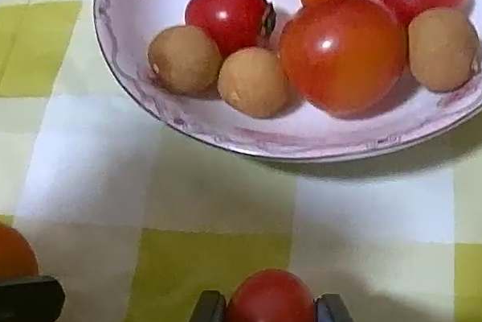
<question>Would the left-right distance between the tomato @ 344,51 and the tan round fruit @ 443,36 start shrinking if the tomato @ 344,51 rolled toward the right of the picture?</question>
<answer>yes</answer>
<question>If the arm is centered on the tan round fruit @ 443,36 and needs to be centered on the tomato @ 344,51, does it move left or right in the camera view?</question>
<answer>left</answer>
